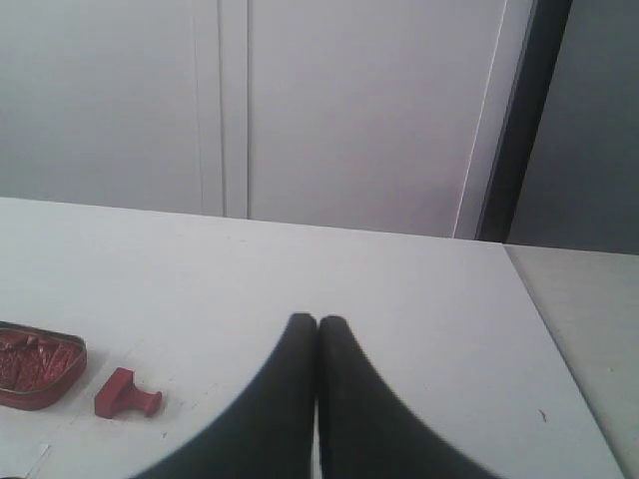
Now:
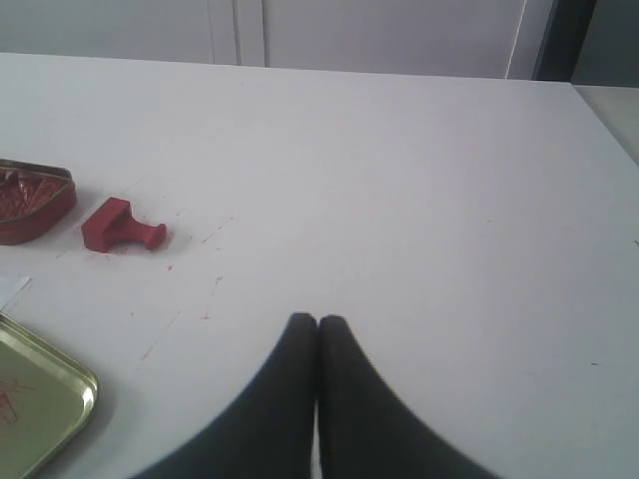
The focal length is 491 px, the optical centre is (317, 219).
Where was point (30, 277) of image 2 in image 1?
[49, 444]
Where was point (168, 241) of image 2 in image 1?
[163, 408]
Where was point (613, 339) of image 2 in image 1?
out of view
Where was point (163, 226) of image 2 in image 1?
[160, 393]
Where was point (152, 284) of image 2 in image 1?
[149, 452]
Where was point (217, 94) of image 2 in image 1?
[207, 249]
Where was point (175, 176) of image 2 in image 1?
[170, 338]
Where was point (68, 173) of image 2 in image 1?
[82, 340]
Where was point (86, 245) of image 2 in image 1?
[96, 413]
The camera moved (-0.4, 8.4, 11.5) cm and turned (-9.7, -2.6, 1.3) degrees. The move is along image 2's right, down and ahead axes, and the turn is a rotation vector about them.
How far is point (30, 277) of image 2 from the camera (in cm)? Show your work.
Match in image 1: (49, 444)
Lens distortion: small
Without the rotation = (49, 444) rotated by (9.7, 2.6, -1.3) degrees = (96, 351)
Parallax in y = 351 - 277 = 74 px
Pixels from centre = 351 - 219 = 132 px
Depth = (focal length * move down - pixels from centre * move ahead) / parallax = (491 * 8.4 - 132 * 11.5) / 74 = (4124.4 - 1518) / 74 = 2606.4 / 74 = 35.2 cm
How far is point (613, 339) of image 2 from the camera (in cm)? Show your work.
Match in image 1: out of view, so can't triangulate
Depth ~ 32.5 cm
